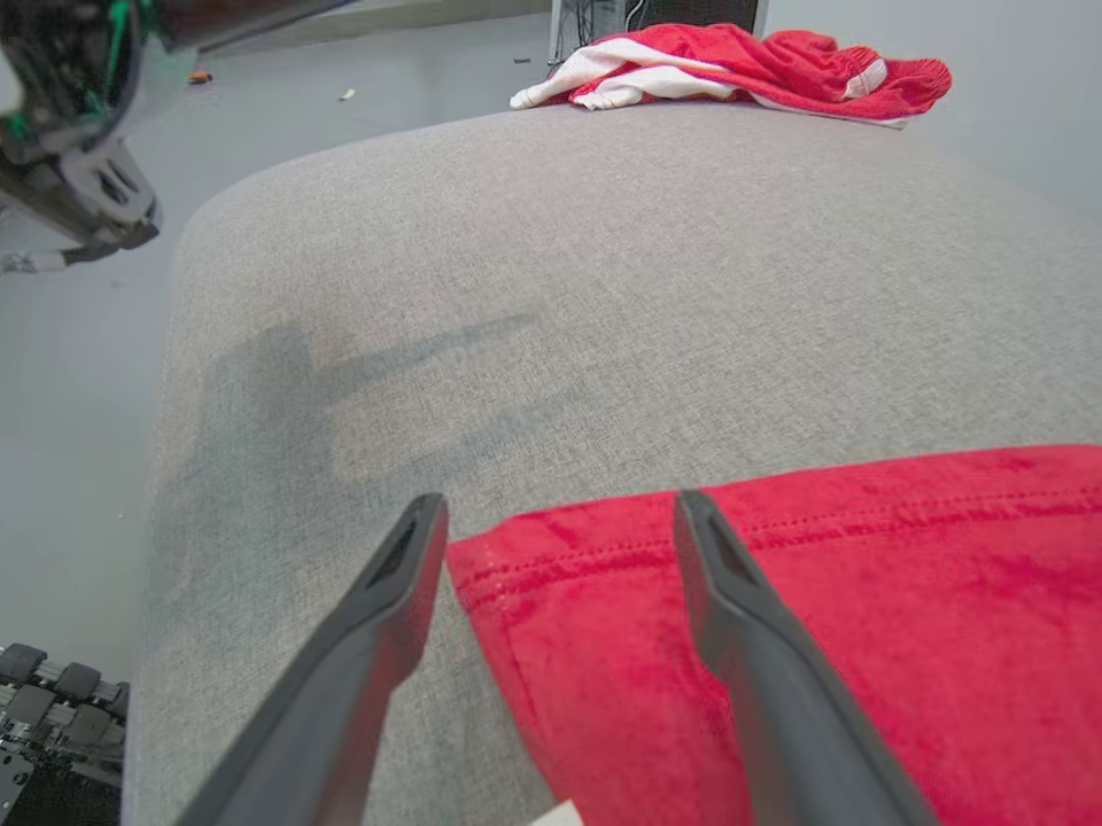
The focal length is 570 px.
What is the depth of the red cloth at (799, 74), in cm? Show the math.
Real size ≈ 28.1 cm
Edge pixels: (562, 63), (950, 81)
Size in the image = √((950 - 562)² + (81 - 63)²) = 388 px
Depth = focal length × real size / size in the image = 570 × 28.1 / 388 = 41.3 cm
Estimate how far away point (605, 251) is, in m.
0.246
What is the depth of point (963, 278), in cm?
22.4
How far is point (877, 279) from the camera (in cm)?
22.3
